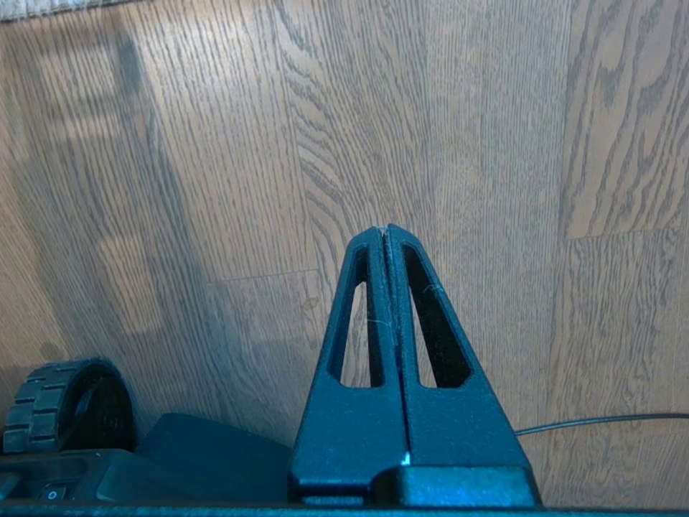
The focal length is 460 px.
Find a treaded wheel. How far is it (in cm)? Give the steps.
Position in the image: (55, 390)
Endpoints: (62, 362), (67, 435)
Apparent size = √((67 - 62)² + (435 - 362)²) = 73 px
Physical size ≈ 7.5 cm
Depth = focal length × physical size / apparent size = 460 × 7.5 / 73 = 47.3 cm
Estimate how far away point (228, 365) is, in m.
0.550
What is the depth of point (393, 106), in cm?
42.5
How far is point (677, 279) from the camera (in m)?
0.495
